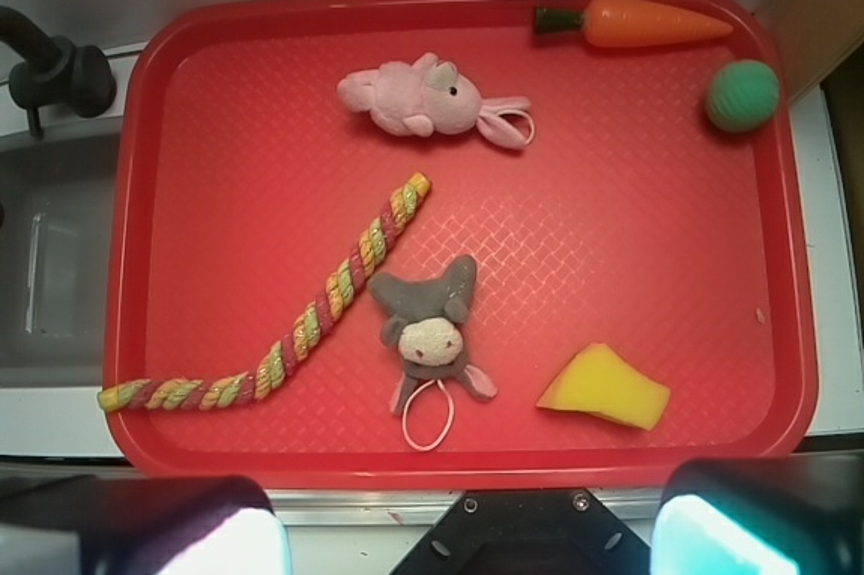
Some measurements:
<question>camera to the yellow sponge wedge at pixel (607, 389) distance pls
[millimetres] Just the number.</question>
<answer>273</answer>
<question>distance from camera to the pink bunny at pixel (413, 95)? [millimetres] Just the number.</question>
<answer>290</answer>
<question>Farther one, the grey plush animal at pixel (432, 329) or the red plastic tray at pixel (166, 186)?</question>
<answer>red plastic tray</answer>
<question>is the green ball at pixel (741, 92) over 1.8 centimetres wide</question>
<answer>yes</answer>
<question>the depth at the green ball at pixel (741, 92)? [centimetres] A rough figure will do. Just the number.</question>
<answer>29</answer>
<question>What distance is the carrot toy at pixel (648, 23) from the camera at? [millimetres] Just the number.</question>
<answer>301</answer>
